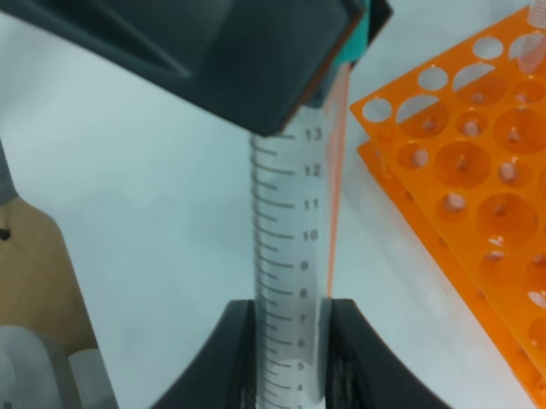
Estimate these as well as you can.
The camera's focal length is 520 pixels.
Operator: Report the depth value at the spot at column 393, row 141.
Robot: Looks like 273 millimeters.
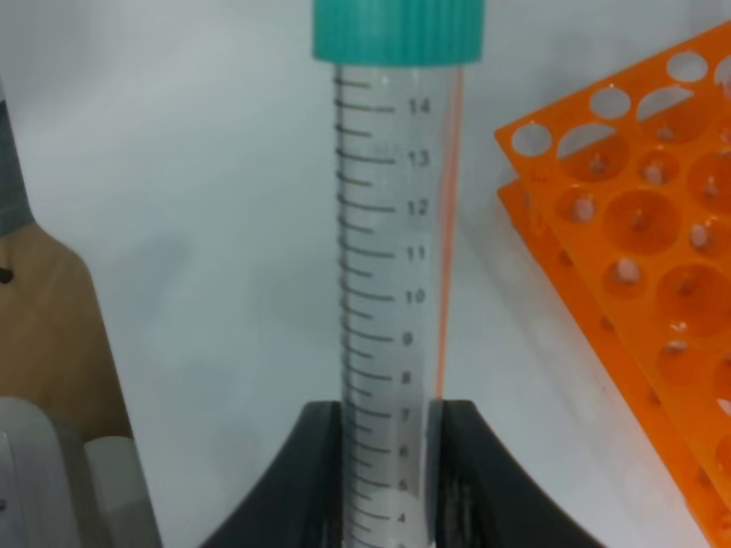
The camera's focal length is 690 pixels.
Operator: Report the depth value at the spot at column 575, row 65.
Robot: Looks like 333 millimeters.
